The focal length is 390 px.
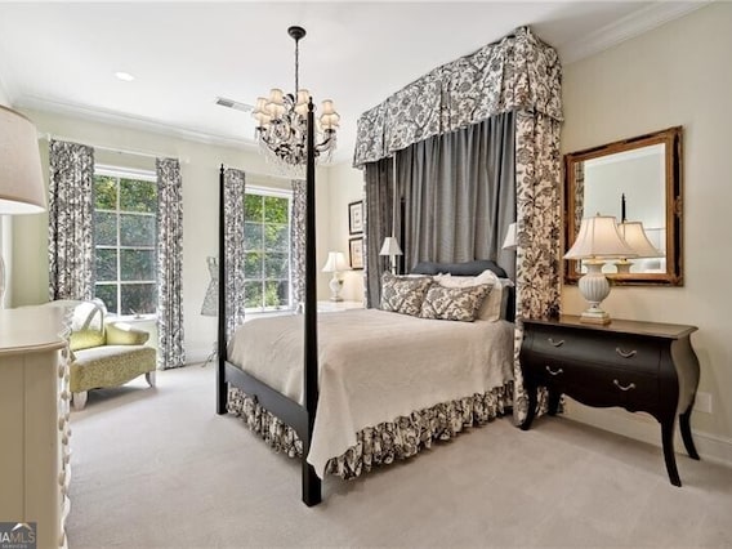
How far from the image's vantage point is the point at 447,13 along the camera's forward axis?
101 inches

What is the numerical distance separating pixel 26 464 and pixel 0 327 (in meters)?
0.47

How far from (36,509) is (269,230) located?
4.69 m

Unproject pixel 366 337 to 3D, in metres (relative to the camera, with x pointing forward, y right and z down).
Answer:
(2.24, 0.01, 0.36)

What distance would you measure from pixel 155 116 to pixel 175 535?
13.5 feet

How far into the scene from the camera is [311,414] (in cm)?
191

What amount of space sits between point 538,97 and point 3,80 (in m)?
4.35

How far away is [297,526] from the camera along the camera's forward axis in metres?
1.71

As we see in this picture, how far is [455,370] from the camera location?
2539 millimetres

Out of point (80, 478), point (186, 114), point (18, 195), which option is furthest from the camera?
point (186, 114)

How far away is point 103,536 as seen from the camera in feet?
5.40

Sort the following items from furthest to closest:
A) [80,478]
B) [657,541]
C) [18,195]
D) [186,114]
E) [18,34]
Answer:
[186,114], [18,34], [80,478], [657,541], [18,195]

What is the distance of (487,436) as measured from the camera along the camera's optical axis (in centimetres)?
259

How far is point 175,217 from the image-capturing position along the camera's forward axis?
4.47m

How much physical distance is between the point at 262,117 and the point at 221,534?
242 cm

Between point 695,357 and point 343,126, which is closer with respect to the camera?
point 695,357

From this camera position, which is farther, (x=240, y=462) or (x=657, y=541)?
(x=240, y=462)

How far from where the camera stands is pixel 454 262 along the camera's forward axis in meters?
3.68

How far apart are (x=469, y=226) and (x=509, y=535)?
2.48 metres

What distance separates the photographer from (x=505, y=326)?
2.90m

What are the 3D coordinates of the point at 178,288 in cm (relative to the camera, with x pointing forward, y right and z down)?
(451, -217, 16)

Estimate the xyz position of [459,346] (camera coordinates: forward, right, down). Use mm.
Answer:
(2574, 624, 476)
